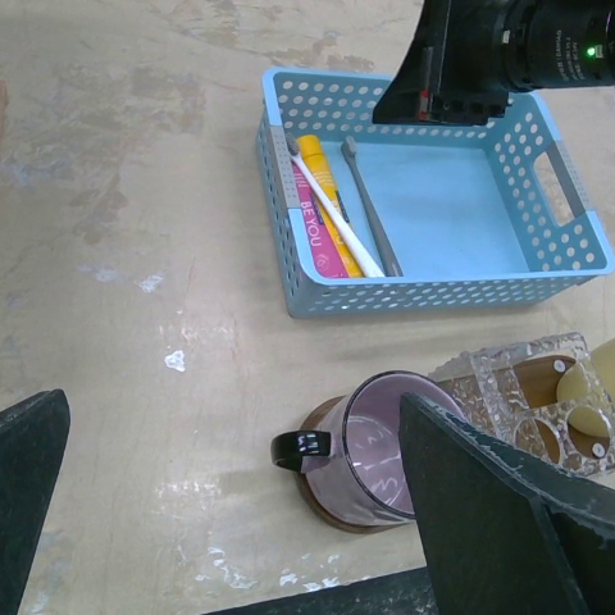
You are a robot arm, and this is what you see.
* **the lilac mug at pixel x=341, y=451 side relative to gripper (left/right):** Right
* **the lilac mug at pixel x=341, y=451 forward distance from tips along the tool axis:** 7cm
